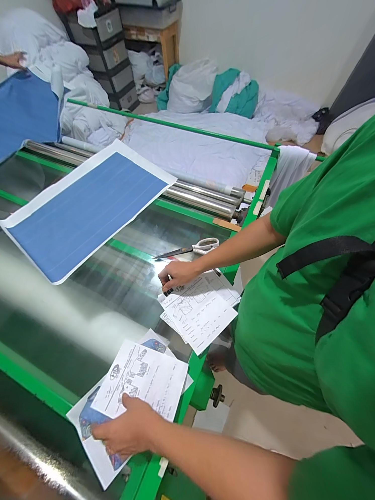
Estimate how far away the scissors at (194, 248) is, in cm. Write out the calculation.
Edge pixels: (156, 260), (216, 238)
Real size across the line of sight ≈ 23.5 cm
Size in pixels = √((216 − 156)² + (260 − 238)²) = 64 px
Focal length ≈ 180 px
Depth = focal length × real size / size in pixels = 180 × 23.5 / 64 = 66.1 cm
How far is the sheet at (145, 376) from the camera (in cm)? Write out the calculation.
Edge pixels: (105, 376), (178, 403)
Real size across the line of sight ≈ 20.5 cm
Size in pixels = √((178 − 105)² + (403 − 376)²) = 78 px
Depth = focal length × real size / size in pixels = 180 × 20.5 / 78 = 47.3 cm
